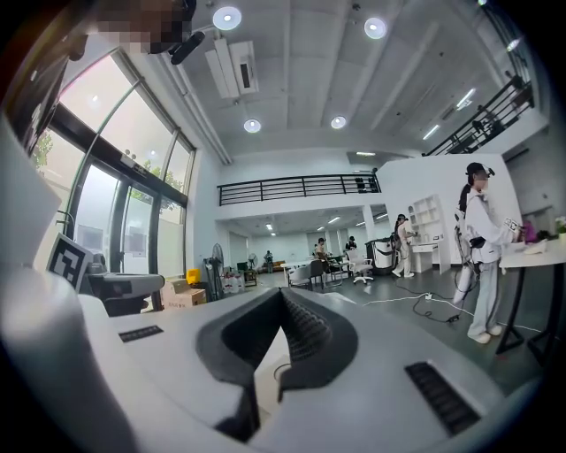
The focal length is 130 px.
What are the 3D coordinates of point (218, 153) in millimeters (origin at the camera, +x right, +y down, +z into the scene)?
(-2361, -2552, 4206)

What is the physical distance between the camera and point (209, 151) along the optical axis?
12.443 feet

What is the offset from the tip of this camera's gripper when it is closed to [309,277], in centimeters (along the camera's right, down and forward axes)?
(52.1, 102.3, 250.3)

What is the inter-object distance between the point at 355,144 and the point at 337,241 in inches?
178.49

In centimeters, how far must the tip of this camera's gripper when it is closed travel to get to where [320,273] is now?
311.6

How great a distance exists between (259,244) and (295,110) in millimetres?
6155

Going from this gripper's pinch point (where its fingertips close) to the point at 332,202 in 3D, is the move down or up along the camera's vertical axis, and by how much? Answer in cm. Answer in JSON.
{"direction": "up", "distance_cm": 78.6}

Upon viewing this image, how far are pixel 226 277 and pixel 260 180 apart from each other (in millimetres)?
3369

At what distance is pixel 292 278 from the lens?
2.529 m

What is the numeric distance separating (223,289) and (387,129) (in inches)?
352.83

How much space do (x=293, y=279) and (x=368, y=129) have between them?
6.832m

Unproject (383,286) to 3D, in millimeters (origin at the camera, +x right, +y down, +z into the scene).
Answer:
(2159, 1350, 2403)

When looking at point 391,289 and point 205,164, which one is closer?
point 391,289

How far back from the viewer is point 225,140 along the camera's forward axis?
4.848m

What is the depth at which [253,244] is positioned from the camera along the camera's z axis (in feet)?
22.267

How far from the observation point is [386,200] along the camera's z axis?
408.9 cm

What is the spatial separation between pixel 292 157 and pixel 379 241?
4.134 meters

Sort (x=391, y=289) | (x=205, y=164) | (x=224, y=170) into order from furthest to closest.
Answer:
1. (x=224, y=170)
2. (x=205, y=164)
3. (x=391, y=289)

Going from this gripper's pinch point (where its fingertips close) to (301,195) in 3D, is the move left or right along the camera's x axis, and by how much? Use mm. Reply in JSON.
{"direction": "right", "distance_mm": 566}

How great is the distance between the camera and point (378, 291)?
86.86 inches

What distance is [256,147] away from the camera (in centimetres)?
478.2

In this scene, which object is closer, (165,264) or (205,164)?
(165,264)

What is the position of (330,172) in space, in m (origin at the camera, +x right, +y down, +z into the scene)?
(1.687, -1.916, 4.656)

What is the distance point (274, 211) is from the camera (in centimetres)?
414.8

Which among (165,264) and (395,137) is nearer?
(165,264)

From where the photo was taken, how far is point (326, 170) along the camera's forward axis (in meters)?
4.670

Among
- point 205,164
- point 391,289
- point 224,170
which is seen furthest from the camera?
point 224,170
